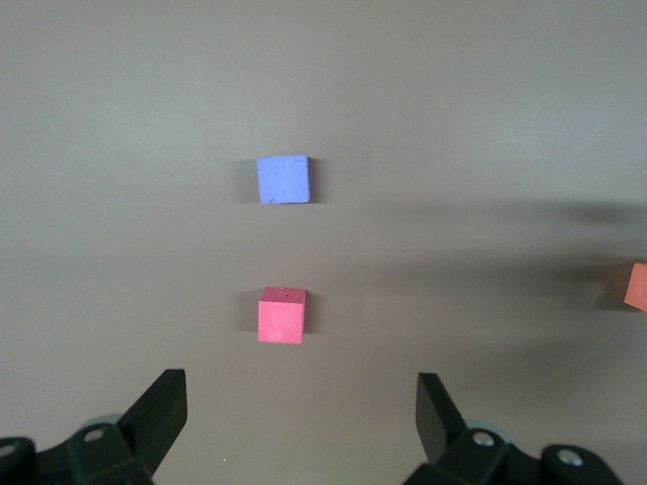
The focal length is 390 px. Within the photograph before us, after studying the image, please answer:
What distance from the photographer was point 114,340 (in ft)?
1.96

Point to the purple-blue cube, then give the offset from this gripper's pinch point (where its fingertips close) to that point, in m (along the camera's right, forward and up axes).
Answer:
(283, 181), offset (-0.044, 0.328, 0.144)

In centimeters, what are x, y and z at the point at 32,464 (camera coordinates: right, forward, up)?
(-7.4, 9.8, -5.5)

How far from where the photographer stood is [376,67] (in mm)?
518

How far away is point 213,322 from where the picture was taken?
0.59m

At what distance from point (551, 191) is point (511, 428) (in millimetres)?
381

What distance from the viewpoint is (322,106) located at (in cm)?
52.9

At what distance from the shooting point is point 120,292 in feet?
1.91

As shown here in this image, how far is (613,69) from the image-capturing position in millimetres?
518

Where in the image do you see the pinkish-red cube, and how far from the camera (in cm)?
(281,315), 52.8 cm

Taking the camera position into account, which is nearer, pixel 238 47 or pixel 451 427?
pixel 451 427

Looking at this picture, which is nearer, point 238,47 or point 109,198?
point 238,47

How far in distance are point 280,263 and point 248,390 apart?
0.21m

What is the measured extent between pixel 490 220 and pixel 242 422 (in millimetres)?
495

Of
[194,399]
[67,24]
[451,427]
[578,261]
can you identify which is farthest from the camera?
[194,399]

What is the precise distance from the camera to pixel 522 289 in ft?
1.90

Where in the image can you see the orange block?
[636, 287]

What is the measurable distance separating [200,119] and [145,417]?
48.7 cm

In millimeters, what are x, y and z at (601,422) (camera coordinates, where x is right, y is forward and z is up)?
(441, 625, -283)

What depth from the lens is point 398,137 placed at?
0.54 m
